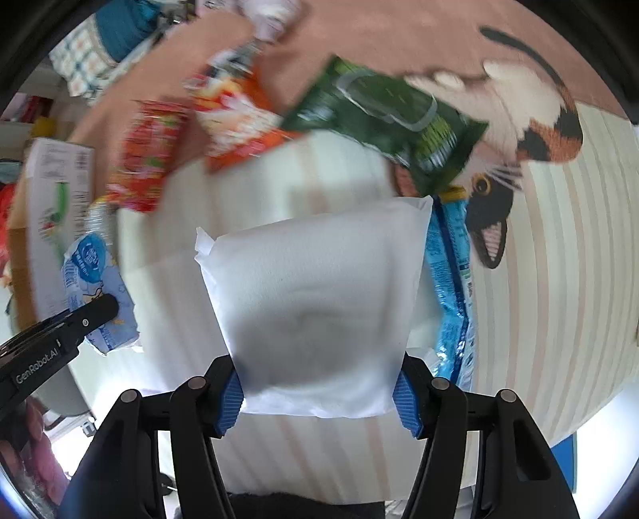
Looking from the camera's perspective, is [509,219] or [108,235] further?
[108,235]

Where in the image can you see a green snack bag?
(383, 124)

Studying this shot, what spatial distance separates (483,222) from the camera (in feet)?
0.517

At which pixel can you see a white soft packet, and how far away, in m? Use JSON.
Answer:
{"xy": [316, 288], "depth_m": 0.085}

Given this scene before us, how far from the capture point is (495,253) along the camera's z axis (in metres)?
0.159

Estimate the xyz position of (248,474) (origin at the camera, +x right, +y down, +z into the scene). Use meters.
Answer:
(-0.097, 0.290, 0.251)

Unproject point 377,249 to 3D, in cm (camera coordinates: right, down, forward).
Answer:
(2.1, -0.7, 8.4)

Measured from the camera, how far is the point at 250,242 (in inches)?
3.33

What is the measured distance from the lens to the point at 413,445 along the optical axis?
19.6 centimetres

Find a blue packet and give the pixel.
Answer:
[451, 280]

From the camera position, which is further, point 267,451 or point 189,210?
point 267,451

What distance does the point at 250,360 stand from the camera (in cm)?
9.1

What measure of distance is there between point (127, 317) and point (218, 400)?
0.133 meters

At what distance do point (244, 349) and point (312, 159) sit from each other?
147 mm

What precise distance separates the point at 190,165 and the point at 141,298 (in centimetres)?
16.1

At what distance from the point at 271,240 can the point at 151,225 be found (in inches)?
8.25

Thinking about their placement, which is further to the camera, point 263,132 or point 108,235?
point 108,235

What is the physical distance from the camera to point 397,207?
0.286ft

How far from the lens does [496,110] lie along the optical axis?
13.8 centimetres

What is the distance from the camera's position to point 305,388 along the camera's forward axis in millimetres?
95
